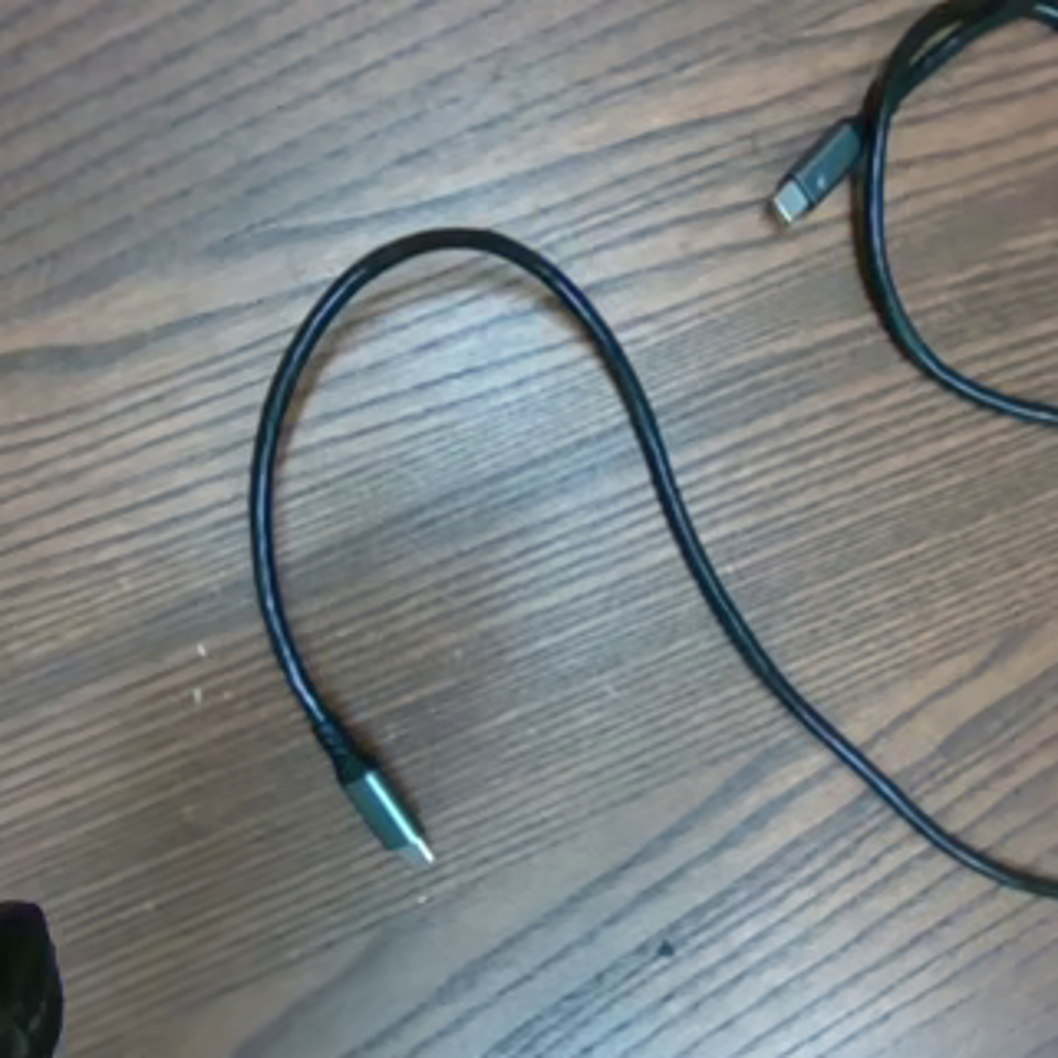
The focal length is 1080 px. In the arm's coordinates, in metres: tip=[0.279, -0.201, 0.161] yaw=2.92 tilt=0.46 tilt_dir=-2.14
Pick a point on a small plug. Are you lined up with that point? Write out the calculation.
Small plug: at (825, 166)
Spot straight below the gripper: (475, 714)
Offset right in the image ≈ 0.085 m
Offset up in the image ≈ 0.136 m
Image right, in the arm's axes = (cos(yaw), sin(yaw)) = (cos(2.92), sin(2.92)) = (-0.976, 0.220)
Image up, in the arm's axes = (-sin(yaw), cos(yaw)) = (-0.220, -0.976)
Move = offset right · image right + offset up · image up = 0.085 · (-0.976, 0.220) + 0.136 · (-0.220, -0.976) = (-0.113, -0.114) m
Goal = tip + move = (0.279, -0.201) + (-0.113, -0.114) = (0.166, -0.315) m
Distance to move = √((-0.113)² + (-0.114)²) = 0.161 m
Lined up (within 0.02 m)? 0.161 ≥ 0.02, so no
